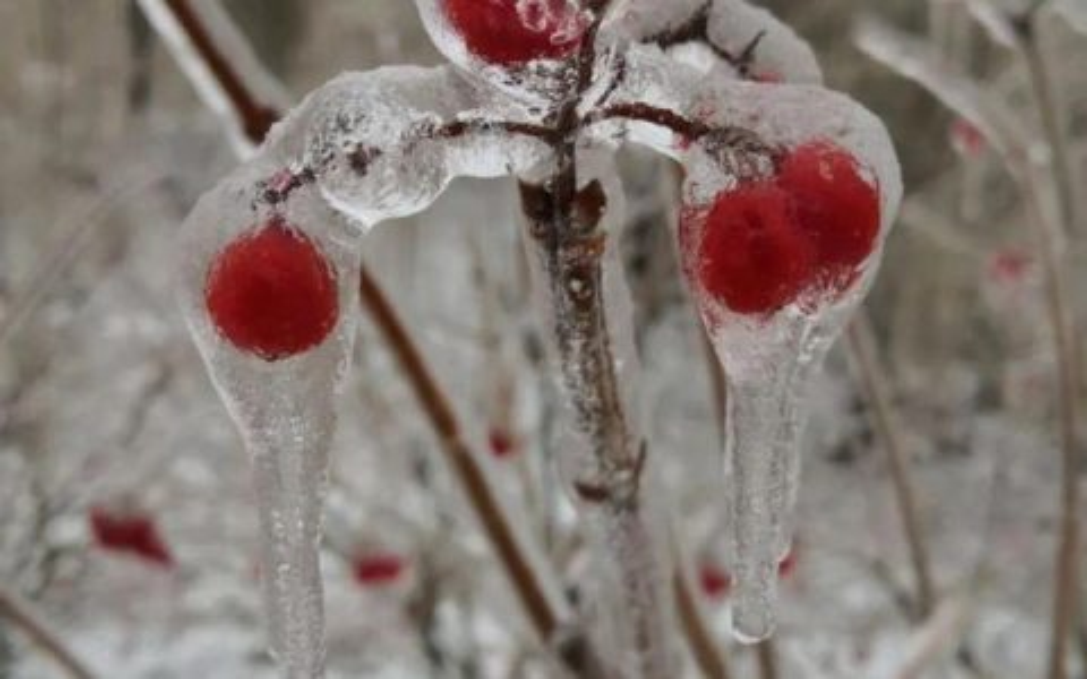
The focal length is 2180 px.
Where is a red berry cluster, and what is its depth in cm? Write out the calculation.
Pixel: (786, 231)
Opposite edges: (696, 279), (875, 186)
Apparent span = √((875 − 696)² + (279 − 186)²) = 202 px
Real span ≈ 1.3 cm
Distance = focal length × real span / apparent span = 2180 × 1.3 / 202 = 14.0 cm
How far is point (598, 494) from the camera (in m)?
0.181
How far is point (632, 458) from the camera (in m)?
0.179
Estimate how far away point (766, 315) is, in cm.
14.5
